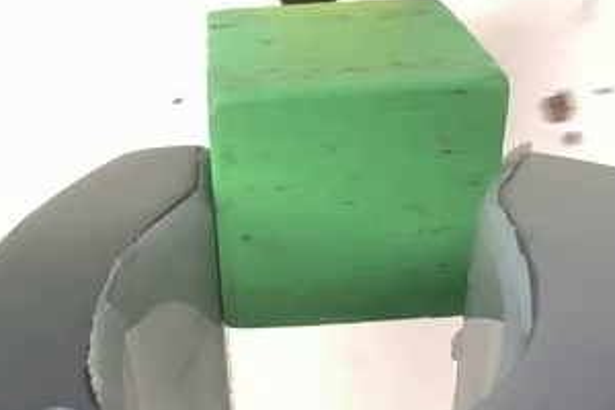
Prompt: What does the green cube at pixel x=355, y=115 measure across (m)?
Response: About 0.037 m across.

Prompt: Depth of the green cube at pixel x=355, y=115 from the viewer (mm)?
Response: About 101 mm from the camera.

